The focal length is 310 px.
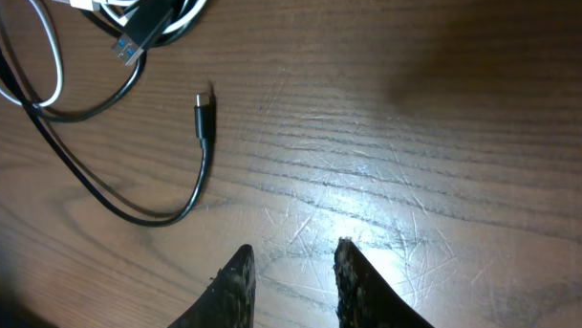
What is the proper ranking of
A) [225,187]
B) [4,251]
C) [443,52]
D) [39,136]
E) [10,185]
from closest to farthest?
[443,52] → [225,187] → [39,136] → [10,185] → [4,251]

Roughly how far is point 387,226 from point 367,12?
0.101 meters

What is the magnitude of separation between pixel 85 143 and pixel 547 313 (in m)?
0.295

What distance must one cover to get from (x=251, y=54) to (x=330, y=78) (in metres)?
0.043

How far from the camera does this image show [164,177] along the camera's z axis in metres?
0.207

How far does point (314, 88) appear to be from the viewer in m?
0.151

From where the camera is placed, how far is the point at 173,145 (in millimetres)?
196

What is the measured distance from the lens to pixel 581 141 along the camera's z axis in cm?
11.7

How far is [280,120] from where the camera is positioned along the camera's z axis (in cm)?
16.3

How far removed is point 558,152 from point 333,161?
0.092 meters

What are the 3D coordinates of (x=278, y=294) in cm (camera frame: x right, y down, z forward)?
(-0.8, 8.2, 19.7)

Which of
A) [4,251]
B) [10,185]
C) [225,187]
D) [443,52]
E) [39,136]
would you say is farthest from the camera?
[4,251]

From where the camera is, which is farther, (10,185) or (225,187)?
(10,185)

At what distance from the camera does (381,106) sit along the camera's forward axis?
14.1cm

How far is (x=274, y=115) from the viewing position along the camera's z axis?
0.535ft

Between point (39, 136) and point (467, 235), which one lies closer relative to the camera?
point (467, 235)

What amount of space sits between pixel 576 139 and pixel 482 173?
0.111 ft

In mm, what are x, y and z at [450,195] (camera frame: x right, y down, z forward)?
(73, 14, 141)

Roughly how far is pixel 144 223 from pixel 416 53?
0.207m

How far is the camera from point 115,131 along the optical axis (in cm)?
21.3

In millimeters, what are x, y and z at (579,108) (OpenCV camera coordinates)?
(108, -21, 115)

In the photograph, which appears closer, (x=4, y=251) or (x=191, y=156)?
(x=191, y=156)

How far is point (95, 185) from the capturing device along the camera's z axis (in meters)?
0.238
